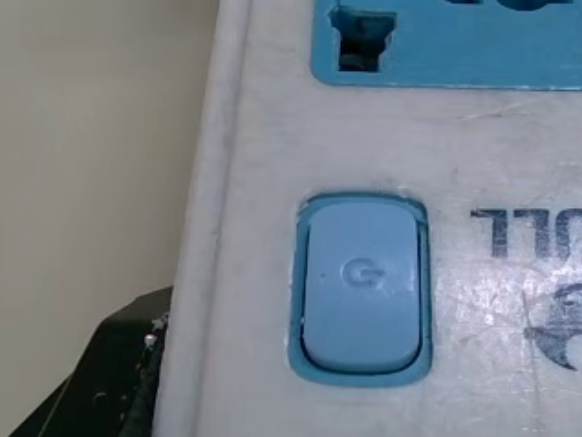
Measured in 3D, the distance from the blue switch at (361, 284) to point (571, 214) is 2 cm.
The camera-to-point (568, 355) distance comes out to 6 cm.
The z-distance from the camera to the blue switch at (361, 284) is 7 cm.
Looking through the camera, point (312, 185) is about 7 cm away.
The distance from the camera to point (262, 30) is 9 cm.
